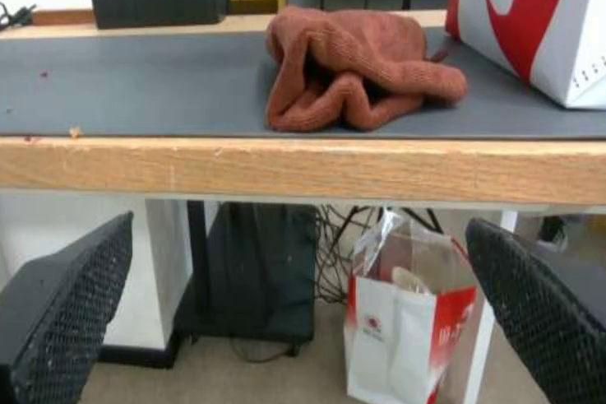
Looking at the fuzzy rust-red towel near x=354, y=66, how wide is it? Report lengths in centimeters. Just about 7 cm.
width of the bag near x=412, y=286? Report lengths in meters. Looks like 0.28 m.
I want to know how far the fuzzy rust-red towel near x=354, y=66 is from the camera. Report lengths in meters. The camera is 0.22 m from the fuzzy rust-red towel near x=354, y=66.
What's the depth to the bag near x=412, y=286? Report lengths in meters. Maybe 1.03 m.
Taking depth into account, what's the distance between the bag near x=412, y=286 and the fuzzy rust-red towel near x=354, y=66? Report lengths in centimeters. Just about 90 cm.
